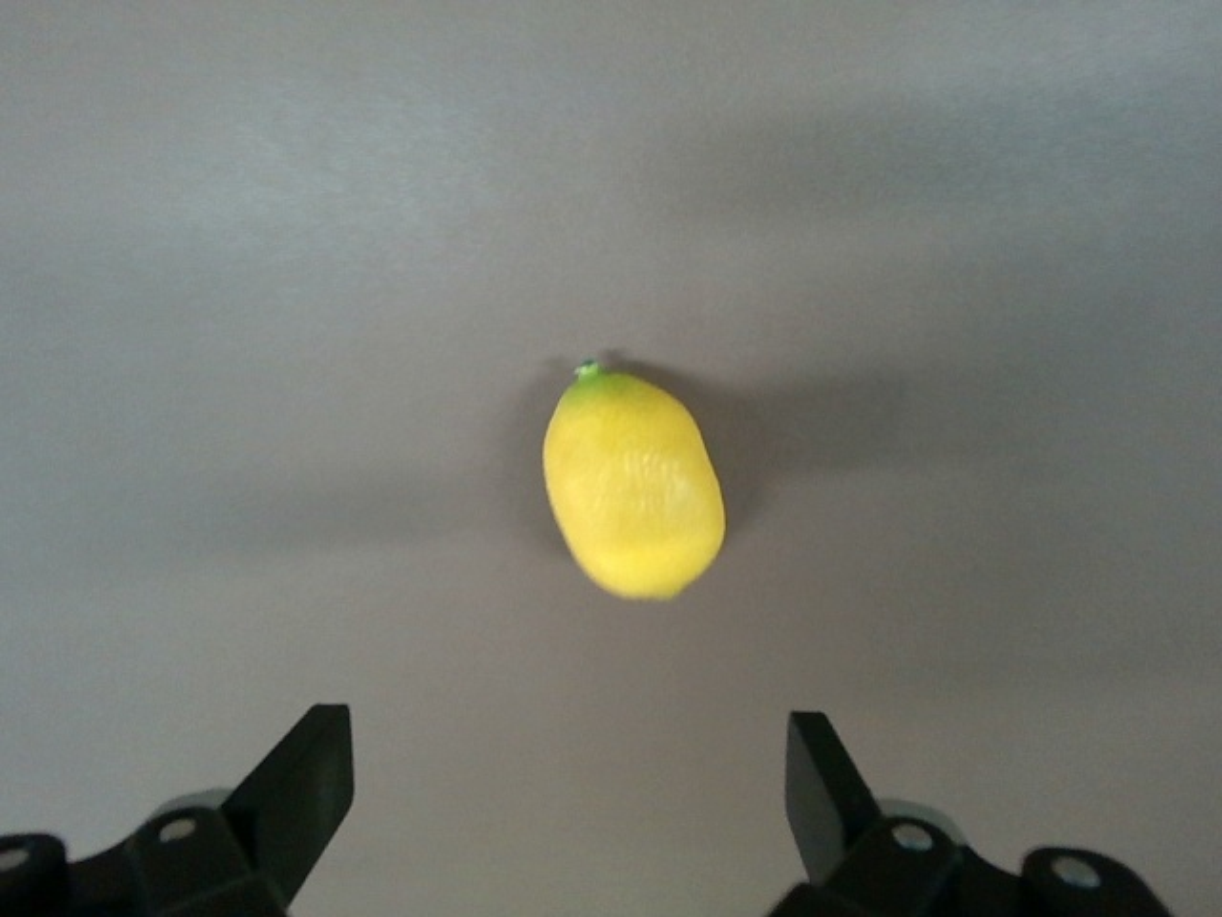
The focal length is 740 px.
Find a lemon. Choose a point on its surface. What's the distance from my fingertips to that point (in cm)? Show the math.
Where the fingertips would meet: pixel (570, 746), depth: about 16.4 cm
Lemon: pixel (634, 491), depth: about 25.4 cm
Forward = object depth - fingertip depth = 25.4 - 16.4 = 9.0 cm
Right of the fingertips: about 1.6 cm
Down from the fingertips: about -5.4 cm
Total distance = sqrt(forward^2 + right^2 + down^2) = sqrt(9.0^2 + 1.6^2 + (-5.4)^2) = 10.6 cm
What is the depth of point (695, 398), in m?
0.298
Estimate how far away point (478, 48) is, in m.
0.254
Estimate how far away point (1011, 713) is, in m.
0.348
